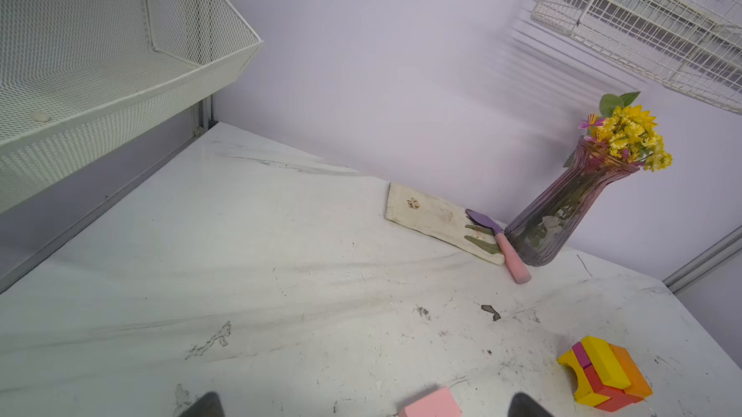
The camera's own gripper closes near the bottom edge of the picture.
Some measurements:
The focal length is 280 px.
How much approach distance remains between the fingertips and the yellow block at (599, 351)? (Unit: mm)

203 mm

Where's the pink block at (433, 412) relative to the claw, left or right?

right

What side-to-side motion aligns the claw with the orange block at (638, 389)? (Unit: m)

right by 0.324 m

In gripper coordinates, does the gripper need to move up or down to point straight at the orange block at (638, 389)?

down

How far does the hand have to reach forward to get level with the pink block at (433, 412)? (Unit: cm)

12.2 cm

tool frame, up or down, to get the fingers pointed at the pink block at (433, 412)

down

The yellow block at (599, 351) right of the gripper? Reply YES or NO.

YES

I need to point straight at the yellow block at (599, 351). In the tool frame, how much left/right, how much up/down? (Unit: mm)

right by 296 mm, down by 182 mm

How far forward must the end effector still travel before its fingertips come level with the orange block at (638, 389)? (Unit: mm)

166 mm

